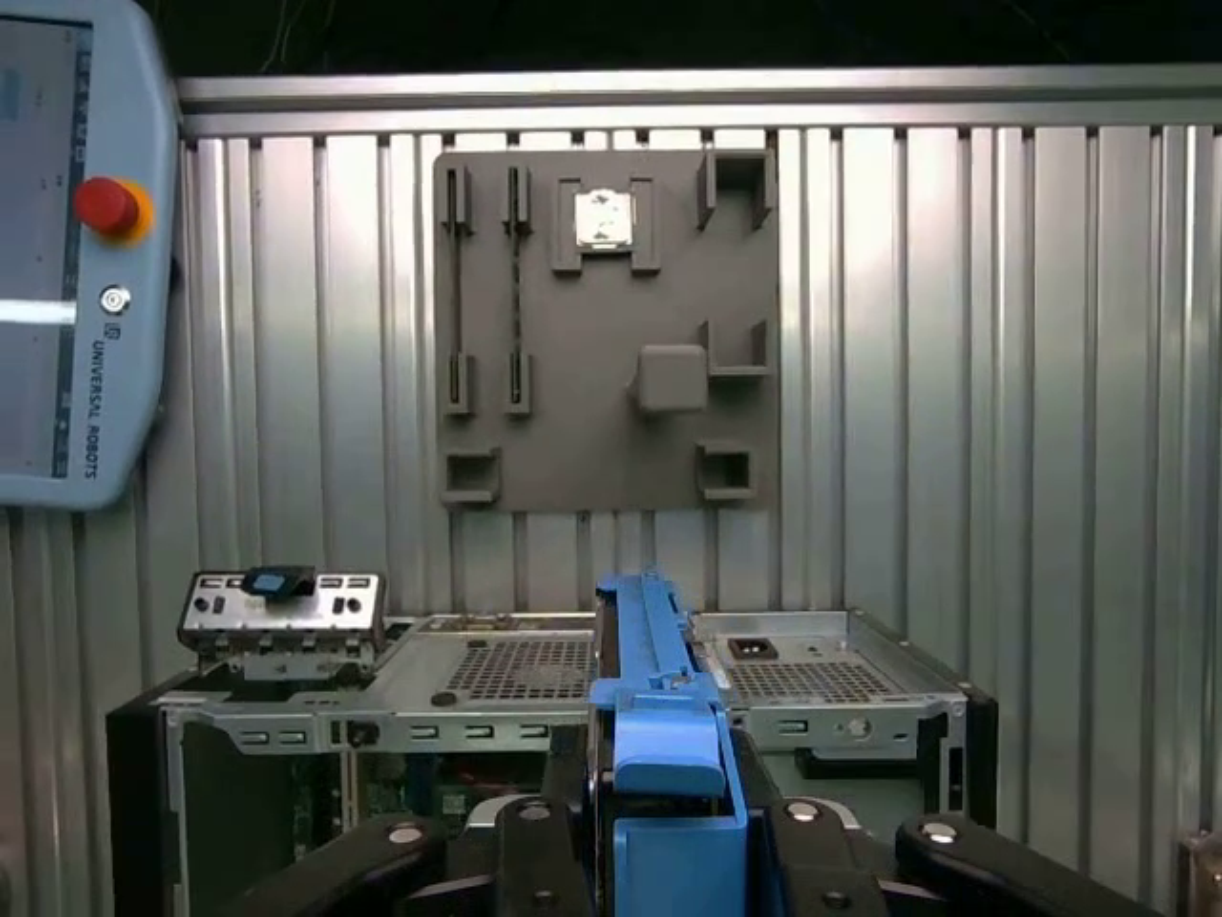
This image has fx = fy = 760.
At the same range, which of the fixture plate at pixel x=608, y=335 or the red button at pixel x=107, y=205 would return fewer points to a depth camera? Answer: the red button
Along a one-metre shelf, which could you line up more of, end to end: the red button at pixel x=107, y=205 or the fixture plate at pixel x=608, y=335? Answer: the red button
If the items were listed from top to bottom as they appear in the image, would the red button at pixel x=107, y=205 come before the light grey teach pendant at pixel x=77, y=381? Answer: yes
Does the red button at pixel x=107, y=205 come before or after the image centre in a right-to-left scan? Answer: after
